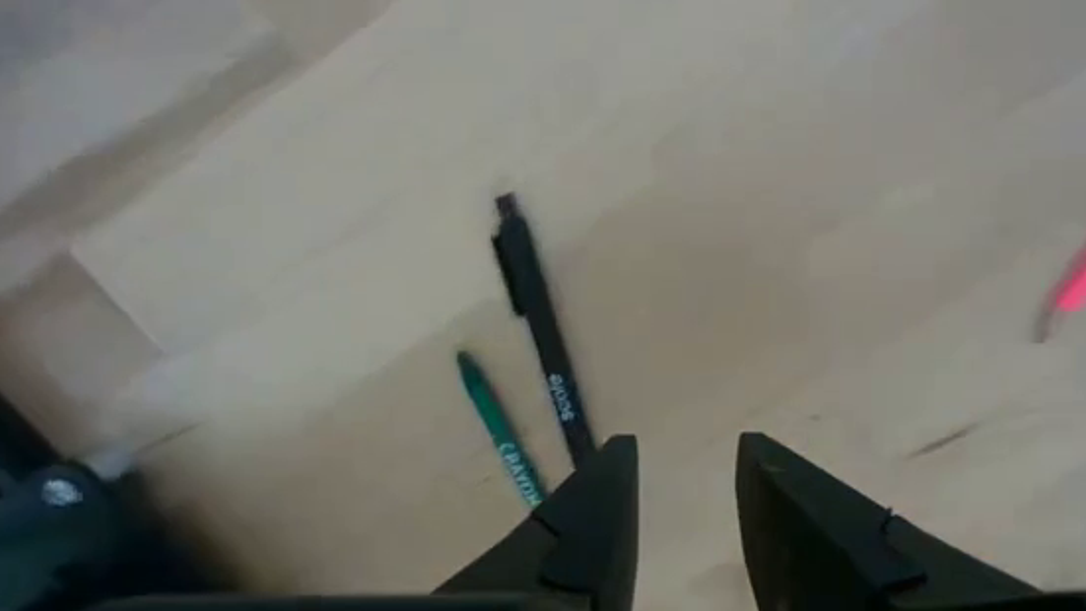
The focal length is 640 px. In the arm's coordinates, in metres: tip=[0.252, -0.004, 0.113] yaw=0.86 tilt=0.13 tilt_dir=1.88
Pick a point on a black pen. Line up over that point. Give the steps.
Black pen: pixel (537, 320)
Spot straight below the gripper: (629, 327)
Error right in the image ≈ -0.033 m
Error up in the image ≈ 0.003 m
Image right, in the arm's axes = (cos(yaw), sin(yaw)) = (cos(0.86), sin(0.86)) = (0.652, 0.758)
Image up, in the arm's axes = (-sin(yaw), cos(yaw)) = (-0.758, 0.652)
Move = error right × image right + error up × image up = -0.033 × (0.652, 0.758) + 0.003 × (-0.758, 0.652) = (-0.024, -0.023) m
Goal = tip + move = (0.252, -0.004) + (-0.024, -0.023) = (0.228, -0.027) m
Distance to move = √((-0.024)² + (-0.023)²) = 0.033 m
Already lined up (within 0.02 m)? 0.033 ≥ 0.02, so no
